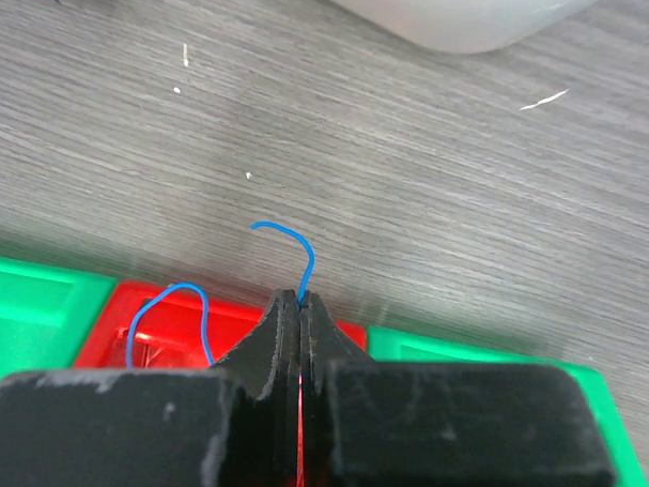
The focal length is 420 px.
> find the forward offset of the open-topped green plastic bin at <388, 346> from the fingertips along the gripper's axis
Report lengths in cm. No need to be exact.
1cm.
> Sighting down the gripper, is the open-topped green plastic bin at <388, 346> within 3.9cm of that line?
No.
